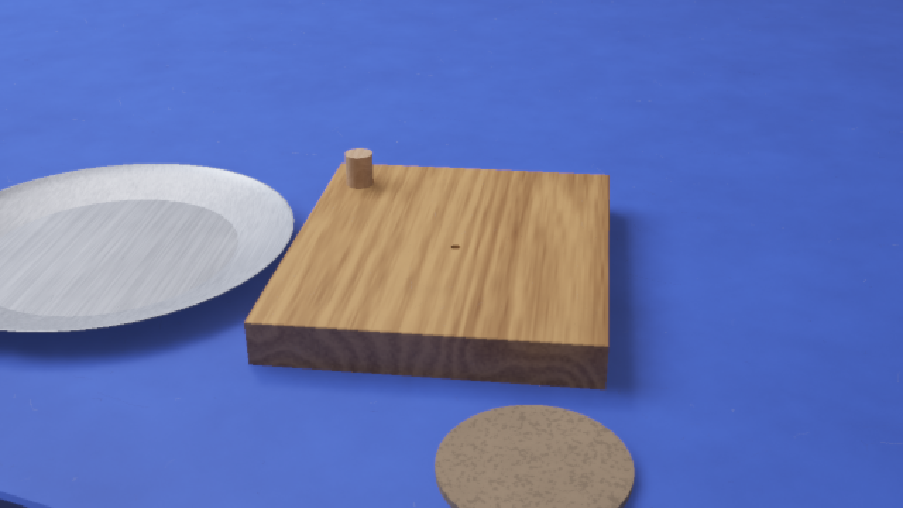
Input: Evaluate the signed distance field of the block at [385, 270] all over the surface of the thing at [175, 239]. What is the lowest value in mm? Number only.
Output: 8
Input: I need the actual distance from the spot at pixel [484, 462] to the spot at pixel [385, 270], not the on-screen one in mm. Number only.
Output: 147
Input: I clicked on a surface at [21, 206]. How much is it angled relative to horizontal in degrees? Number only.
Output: 17
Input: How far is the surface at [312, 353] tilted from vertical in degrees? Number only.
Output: 0
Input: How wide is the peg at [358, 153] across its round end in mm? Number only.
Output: 17
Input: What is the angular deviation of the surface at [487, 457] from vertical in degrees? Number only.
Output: 90
